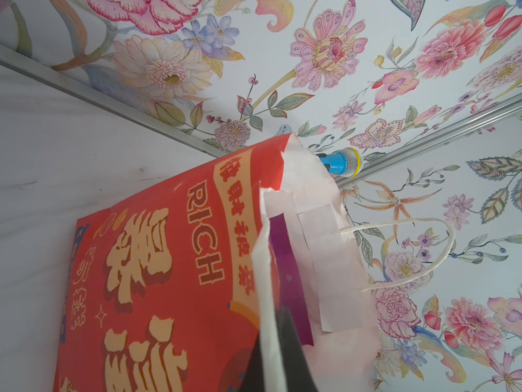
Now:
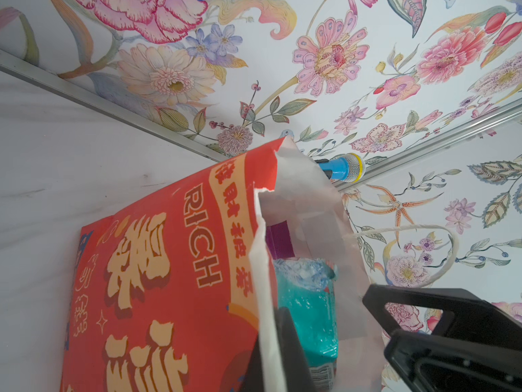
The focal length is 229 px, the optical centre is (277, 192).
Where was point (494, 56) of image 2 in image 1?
[493, 50]
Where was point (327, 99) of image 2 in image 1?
[325, 93]
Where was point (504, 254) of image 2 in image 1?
[502, 250]
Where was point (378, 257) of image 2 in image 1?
[376, 253]
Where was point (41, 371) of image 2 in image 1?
[35, 364]
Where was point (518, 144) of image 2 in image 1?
[517, 140]
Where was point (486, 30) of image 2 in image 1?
[486, 23]
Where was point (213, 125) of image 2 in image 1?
[210, 119]
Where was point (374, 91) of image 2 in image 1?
[373, 86]
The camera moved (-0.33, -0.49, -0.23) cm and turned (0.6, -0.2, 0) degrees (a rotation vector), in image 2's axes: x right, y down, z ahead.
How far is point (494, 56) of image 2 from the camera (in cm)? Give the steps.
Match in image 1: (493, 50)
Lens distortion: small, but non-square pixels can throw off triangulation
Depth ≈ 48.0 cm
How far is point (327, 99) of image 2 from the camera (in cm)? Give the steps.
Match in image 1: (325, 93)
Lens distortion: small, but non-square pixels can throw off triangulation
Depth ≈ 49.6 cm
